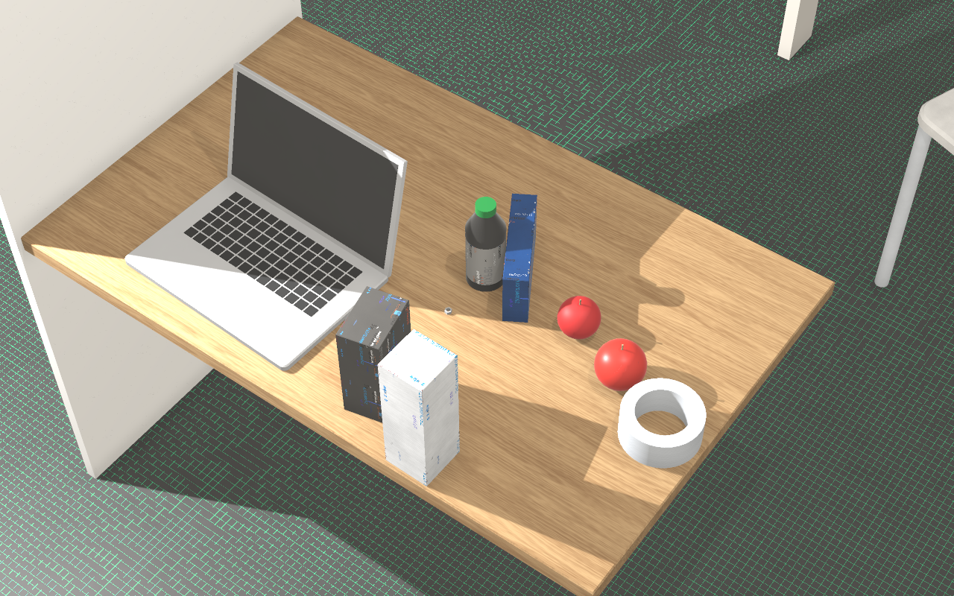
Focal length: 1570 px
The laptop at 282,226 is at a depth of 2.38 metres.
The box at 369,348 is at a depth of 2.03 metres.
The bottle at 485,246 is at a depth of 2.23 metres.
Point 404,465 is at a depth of 2.09 metres.
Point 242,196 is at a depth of 2.42 metres.
